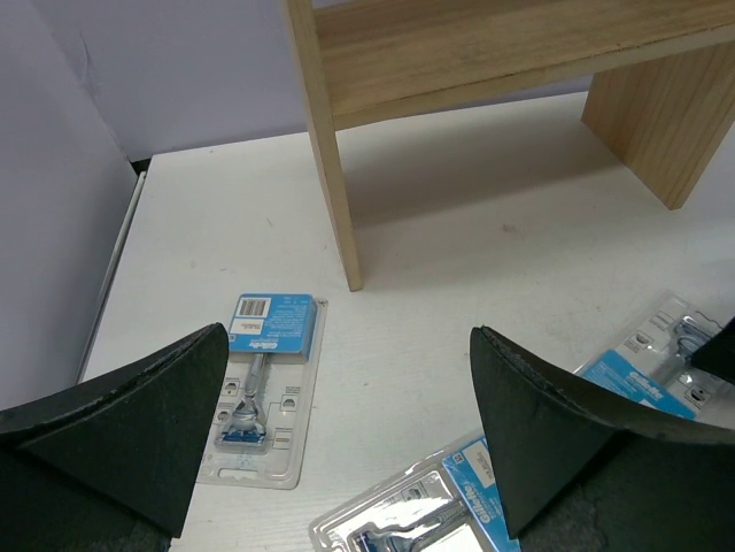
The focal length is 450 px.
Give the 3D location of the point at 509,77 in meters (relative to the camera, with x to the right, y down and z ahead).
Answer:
(0.109, -0.153, 0.338)

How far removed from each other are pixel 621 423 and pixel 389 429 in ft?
1.133

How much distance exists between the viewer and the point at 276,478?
38.2 cm

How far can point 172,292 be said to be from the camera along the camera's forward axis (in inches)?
20.67

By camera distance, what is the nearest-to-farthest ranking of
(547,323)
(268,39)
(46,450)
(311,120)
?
(46,450)
(311,120)
(547,323)
(268,39)

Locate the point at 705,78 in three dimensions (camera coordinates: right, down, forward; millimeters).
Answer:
(330, -196, 433)

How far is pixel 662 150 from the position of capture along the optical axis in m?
0.509

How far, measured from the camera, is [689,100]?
45.6 centimetres

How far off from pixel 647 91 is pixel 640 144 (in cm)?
6.0

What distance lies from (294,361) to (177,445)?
1.113 feet

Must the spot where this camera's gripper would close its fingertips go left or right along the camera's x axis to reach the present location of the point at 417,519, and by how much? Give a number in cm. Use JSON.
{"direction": "right", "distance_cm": 4.6}

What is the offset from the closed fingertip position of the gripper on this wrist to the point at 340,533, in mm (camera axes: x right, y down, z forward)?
(-14, 181, 204)

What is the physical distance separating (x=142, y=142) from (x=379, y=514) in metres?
0.622

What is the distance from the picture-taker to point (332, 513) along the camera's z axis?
36.3 centimetres

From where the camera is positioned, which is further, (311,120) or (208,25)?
(208,25)

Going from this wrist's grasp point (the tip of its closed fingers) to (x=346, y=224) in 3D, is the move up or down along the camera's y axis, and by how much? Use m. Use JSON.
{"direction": "up", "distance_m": 0.069}

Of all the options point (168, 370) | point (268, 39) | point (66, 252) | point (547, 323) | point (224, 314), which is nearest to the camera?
point (168, 370)

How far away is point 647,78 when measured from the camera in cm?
50.5

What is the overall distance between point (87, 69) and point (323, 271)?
0.421m

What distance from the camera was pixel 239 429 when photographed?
1.317ft

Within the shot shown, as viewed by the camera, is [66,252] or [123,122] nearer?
[66,252]

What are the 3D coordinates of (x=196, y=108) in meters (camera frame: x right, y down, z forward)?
(-0.244, -0.250, 0.651)

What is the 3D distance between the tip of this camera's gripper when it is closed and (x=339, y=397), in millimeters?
290

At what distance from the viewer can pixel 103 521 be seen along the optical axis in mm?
80

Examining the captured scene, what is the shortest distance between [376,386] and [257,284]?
0.618 feet

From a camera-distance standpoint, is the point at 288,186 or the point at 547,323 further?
the point at 288,186

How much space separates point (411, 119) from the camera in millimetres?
684
